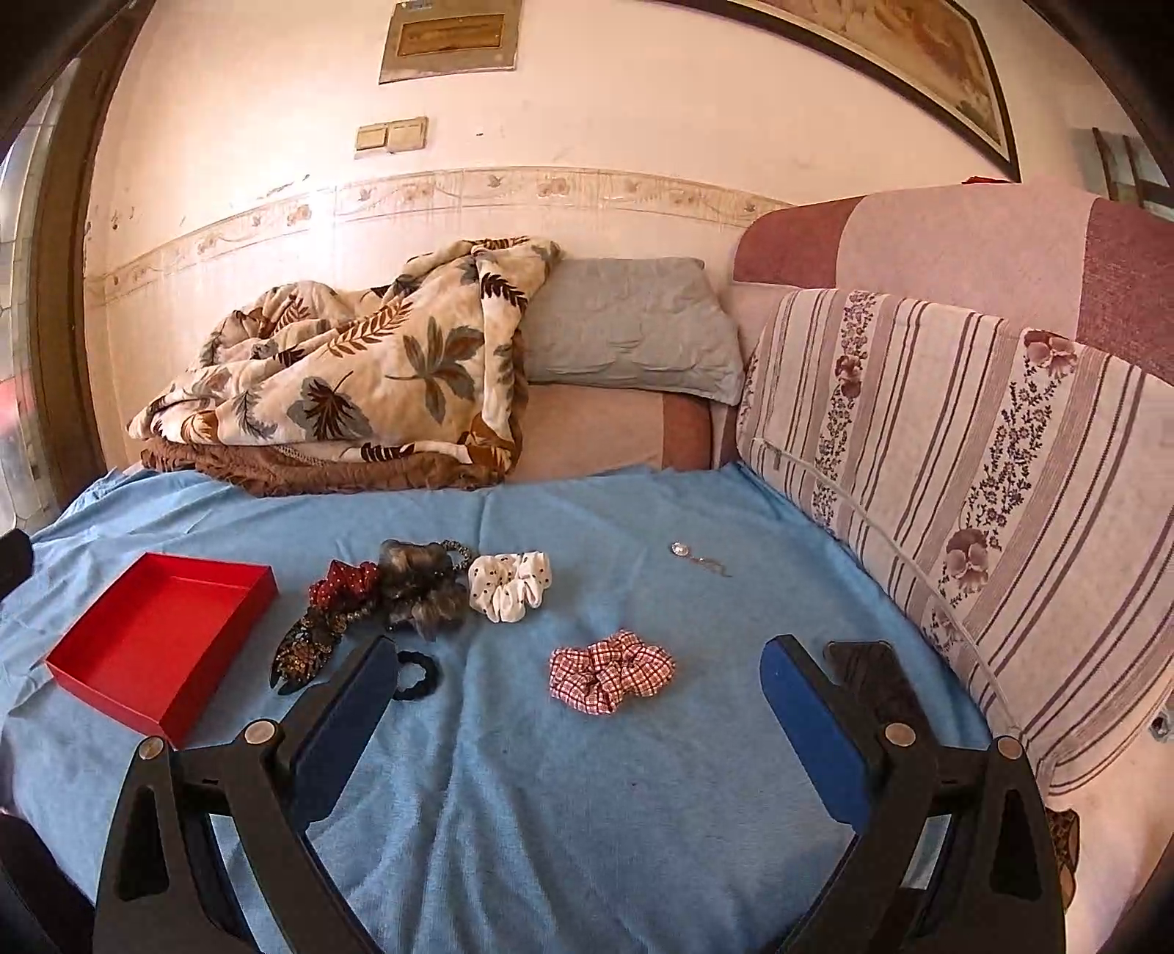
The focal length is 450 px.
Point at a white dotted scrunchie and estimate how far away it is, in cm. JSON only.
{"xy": [507, 584], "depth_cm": 44.5}
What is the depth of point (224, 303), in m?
0.774
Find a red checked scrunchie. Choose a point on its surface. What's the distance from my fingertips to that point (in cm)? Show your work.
Where the fingertips would meet: pixel (583, 632), depth: about 12.9 cm
Red checked scrunchie: pixel (593, 680), depth: about 32.7 cm
Ahead = object depth - fingertip depth = 32.7 - 12.9 = 19.8 cm
Right of the fingertips: about 1.0 cm
Down from the fingertips: about 9.6 cm
Distance = sqrt(ahead^2 + right^2 + down^2) = sqrt(19.8^2 + 1.0^2 + 9.6^2) = 22.0 cm
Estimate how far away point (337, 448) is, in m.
0.630
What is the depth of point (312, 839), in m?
0.190
